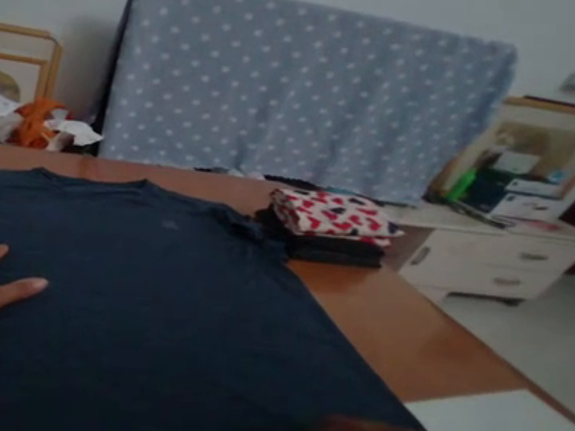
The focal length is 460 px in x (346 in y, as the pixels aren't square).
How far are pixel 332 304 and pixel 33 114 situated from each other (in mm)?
1148

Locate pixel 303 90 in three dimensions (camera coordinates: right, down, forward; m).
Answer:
(0.047, -0.540, 1.619)

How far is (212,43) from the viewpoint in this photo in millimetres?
1359

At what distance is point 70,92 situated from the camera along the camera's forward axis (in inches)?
53.84

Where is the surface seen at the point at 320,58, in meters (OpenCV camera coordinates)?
(0.097, -0.646, 1.556)

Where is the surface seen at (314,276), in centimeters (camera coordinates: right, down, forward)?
(3.1, 11.7, 75.8)

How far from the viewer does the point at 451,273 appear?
228.6 cm

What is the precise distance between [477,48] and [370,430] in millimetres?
1760

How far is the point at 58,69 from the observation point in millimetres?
1376

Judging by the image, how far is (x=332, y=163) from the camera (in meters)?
1.828

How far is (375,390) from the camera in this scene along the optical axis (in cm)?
51.8

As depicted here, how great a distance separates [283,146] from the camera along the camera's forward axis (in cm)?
175.1

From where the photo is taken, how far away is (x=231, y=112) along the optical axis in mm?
1536

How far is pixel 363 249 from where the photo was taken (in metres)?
0.800
